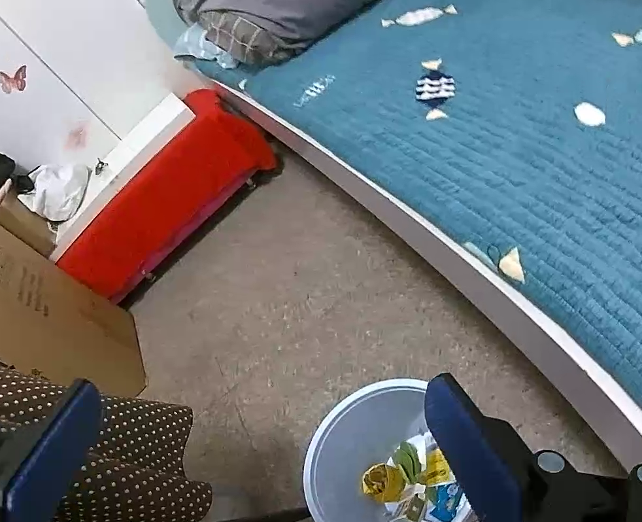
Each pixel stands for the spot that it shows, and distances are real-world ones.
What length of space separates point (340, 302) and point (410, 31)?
0.637 meters

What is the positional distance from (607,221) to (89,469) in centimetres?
52.2

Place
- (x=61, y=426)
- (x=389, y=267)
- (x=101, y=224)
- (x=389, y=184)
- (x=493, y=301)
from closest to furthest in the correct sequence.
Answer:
(x=61, y=426) → (x=493, y=301) → (x=389, y=184) → (x=389, y=267) → (x=101, y=224)

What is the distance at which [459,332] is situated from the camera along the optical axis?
0.792 meters

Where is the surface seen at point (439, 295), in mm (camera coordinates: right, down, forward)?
(263, 74, 860)

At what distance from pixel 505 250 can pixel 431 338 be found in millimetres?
474

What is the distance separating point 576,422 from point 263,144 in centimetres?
118.5

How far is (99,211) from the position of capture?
115.5 cm

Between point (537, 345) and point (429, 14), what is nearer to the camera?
point (537, 345)

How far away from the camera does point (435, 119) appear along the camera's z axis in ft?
1.728

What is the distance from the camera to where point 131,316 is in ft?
4.447

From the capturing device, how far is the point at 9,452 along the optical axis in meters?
0.060

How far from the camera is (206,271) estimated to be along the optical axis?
1.297 metres

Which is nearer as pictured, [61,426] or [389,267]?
[61,426]

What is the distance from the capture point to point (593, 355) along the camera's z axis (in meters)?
0.291

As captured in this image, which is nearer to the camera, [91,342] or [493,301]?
[493,301]

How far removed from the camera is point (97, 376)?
1.021 metres

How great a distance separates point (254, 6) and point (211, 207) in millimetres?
721

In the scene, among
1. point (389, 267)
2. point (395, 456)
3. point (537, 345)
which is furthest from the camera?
point (389, 267)

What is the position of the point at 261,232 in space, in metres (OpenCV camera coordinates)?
(-0.187, -0.091, 1.268)

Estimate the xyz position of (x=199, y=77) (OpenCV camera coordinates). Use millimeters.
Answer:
(-445, -708, 1381)

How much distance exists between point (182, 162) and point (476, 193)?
100.1cm

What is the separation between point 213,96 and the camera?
127.3 centimetres
